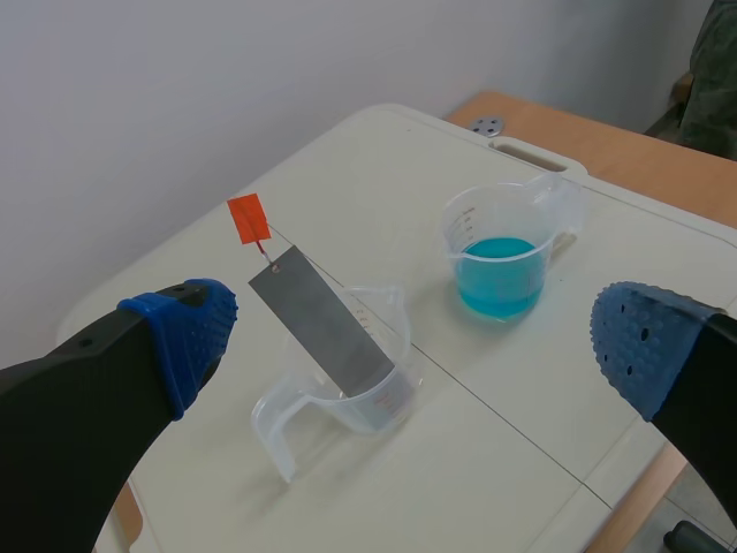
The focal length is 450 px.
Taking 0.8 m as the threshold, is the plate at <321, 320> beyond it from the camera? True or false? false
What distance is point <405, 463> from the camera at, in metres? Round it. About 0.34 m from the camera.
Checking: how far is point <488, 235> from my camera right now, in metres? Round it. Maybe 0.42 m.
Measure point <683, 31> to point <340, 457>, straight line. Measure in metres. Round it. ~1.94 m
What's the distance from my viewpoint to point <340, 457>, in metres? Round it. Roughly 0.35 m from the viewpoint.
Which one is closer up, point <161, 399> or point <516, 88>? Point <161, 399>, I think.
